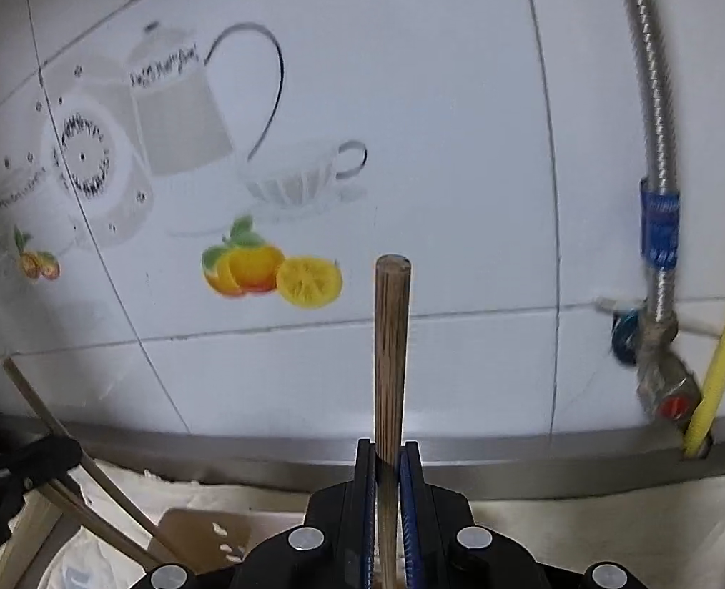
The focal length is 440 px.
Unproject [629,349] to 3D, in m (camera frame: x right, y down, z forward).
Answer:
(0.170, 0.031, 0.242)

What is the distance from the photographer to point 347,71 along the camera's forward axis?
21.5 cm

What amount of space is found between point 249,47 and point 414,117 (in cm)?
10.2

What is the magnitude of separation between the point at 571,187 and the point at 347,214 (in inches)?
5.06

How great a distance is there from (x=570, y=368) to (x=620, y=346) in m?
0.039

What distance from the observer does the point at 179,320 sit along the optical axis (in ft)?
1.069

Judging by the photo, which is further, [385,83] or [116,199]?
[116,199]

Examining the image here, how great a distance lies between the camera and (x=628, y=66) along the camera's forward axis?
0.176 meters

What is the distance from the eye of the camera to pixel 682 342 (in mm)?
241

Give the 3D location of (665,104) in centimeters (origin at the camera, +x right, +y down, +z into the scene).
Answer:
(13.2, -9.0, 14.8)

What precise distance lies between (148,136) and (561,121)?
0.249 meters

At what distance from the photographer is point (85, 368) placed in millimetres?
391

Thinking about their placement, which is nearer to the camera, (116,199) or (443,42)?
(443,42)

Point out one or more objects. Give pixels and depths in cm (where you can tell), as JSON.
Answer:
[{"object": "white holder", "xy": [210, 533], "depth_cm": 27.4}, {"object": "single wooden chopstick", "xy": [392, 352]}]

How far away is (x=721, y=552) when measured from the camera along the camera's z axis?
0.233 m

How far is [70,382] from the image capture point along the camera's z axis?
16.20 inches

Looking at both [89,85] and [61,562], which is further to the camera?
[61,562]

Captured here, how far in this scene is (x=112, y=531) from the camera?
206 millimetres
